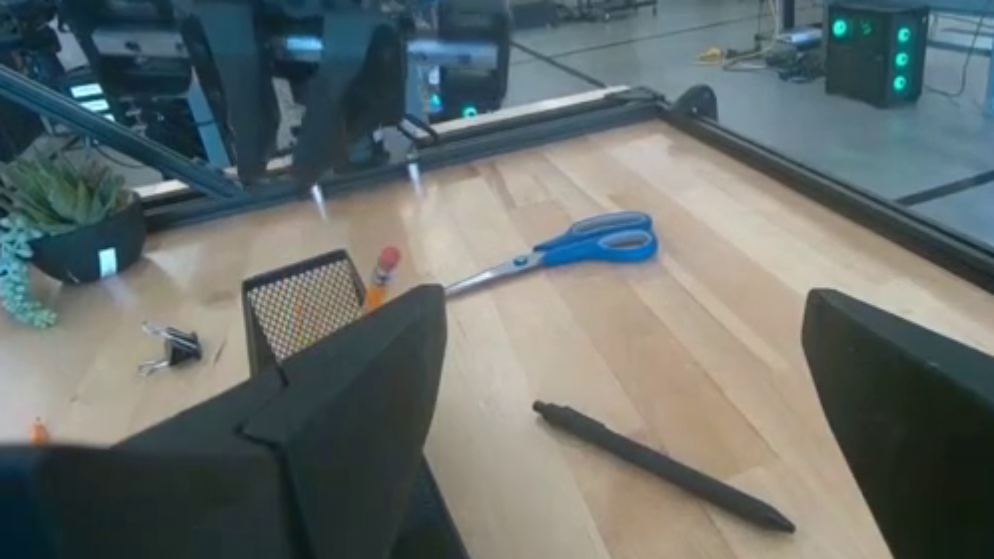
jaw tips to the pen @ (663, 466) forward along the tool axis: 15 centimetres
the pen @ (663, 466) lateral side vs the fingertips: right
the pen @ (663, 466) up/down offset (gripper frame): down 17 centimetres
